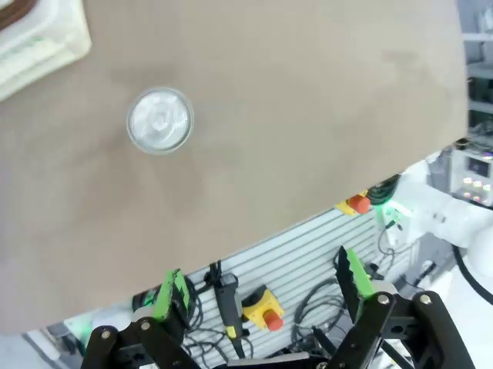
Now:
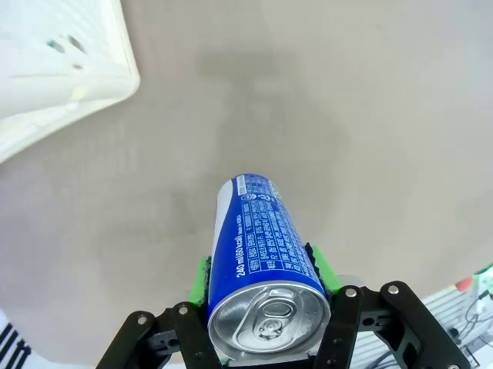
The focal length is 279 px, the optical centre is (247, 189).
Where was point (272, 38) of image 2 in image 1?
[179, 13]
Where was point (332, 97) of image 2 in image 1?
[220, 49]
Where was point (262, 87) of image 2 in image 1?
[172, 44]
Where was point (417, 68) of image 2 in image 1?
[282, 27]
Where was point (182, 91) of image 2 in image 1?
[119, 49]
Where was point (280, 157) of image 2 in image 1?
[186, 91]
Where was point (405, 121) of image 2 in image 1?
[275, 63]
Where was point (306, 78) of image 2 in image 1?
[201, 37]
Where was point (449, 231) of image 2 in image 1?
[328, 147]
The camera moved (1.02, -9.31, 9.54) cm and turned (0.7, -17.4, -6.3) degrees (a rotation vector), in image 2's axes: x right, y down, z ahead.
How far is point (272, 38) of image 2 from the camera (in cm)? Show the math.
Same point in image 1: (179, 13)
Lens distortion: too large to triangulate
Depth ≈ 20.4 cm
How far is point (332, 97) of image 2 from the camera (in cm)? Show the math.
Same point in image 1: (220, 49)
Lens distortion: too large to triangulate
Depth ≈ 22.4 cm
